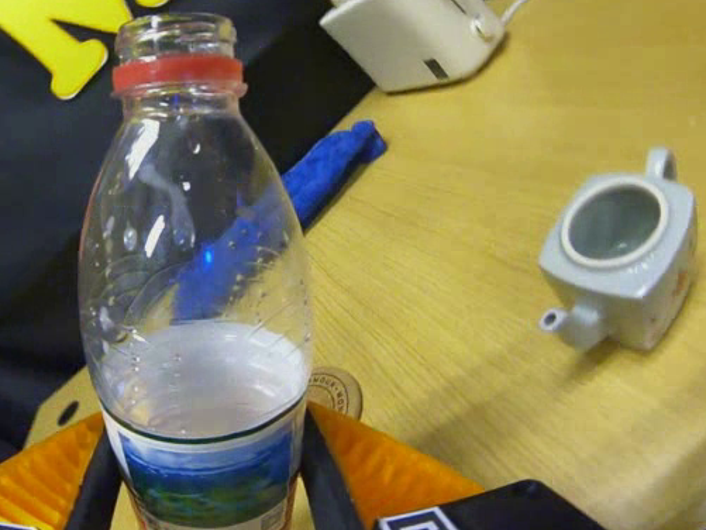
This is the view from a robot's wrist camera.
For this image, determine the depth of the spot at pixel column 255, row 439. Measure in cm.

9.4 centimetres

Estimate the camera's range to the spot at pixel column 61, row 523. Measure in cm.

6.6 centimetres

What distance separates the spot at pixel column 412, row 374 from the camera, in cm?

23.6 centimetres

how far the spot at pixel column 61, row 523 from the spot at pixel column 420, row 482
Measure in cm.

8.2 centimetres

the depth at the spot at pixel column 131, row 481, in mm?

97 millimetres

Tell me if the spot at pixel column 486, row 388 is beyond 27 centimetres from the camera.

No

